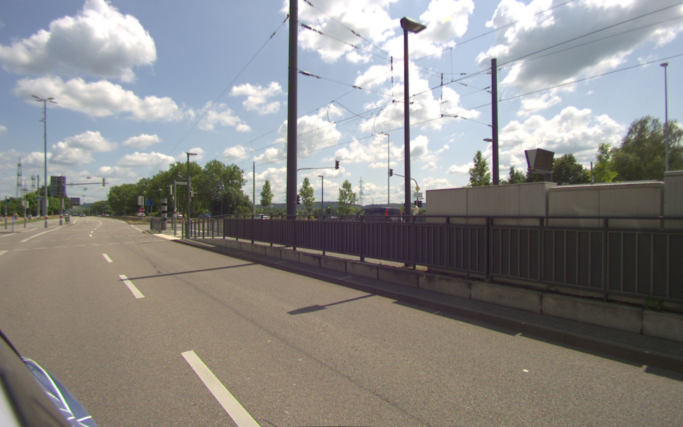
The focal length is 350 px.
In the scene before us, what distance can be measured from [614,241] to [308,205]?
205ft

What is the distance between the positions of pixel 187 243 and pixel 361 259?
1192cm

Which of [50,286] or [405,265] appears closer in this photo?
[405,265]

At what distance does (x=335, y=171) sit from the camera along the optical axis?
35.5 meters

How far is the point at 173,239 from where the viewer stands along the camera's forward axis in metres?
21.0

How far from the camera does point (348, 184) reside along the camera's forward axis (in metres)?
58.0

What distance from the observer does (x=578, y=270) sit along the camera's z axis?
4.26m

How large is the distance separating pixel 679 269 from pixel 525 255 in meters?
1.51

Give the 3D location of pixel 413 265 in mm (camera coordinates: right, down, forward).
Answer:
(1352, 905, 6244)

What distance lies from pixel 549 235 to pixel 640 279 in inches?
40.1

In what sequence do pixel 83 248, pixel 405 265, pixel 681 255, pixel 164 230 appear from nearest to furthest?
pixel 681 255 < pixel 405 265 < pixel 83 248 < pixel 164 230

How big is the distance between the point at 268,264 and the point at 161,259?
4575 millimetres

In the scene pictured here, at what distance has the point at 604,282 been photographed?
4.08 metres

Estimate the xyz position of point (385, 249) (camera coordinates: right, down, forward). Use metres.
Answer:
(0.96, 0.70, 6.93)

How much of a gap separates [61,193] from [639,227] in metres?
57.2

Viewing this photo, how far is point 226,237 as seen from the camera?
45.7 feet

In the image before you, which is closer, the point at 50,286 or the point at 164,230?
the point at 50,286

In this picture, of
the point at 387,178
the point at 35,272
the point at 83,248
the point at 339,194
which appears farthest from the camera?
the point at 339,194

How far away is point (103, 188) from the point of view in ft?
159

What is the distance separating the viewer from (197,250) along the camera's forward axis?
14785 millimetres

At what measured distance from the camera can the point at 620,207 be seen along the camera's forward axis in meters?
4.01

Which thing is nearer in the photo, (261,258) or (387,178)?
(261,258)

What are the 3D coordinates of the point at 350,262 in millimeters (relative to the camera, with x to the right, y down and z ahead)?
(312, 1041, 7628)
